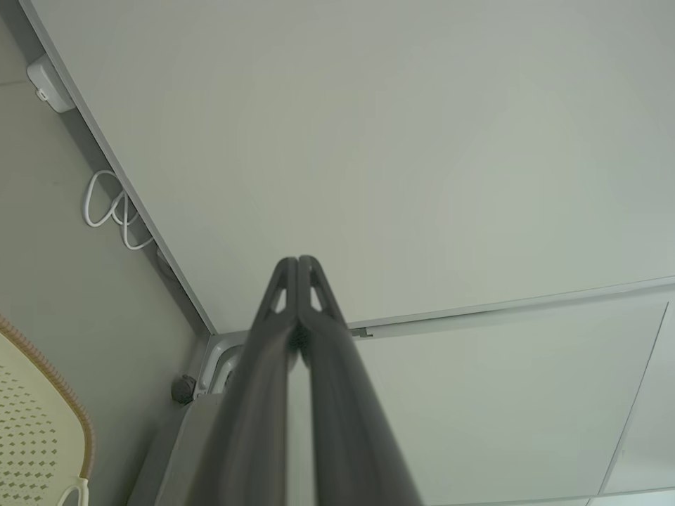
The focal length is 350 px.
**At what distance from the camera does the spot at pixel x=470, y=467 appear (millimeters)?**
1340 mm

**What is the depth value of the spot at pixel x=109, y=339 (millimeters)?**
663 mm

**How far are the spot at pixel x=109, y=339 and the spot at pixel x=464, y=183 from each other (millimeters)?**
789 mm

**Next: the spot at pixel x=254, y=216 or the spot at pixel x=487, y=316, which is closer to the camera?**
the spot at pixel x=254, y=216

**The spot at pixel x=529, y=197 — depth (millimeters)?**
734 mm

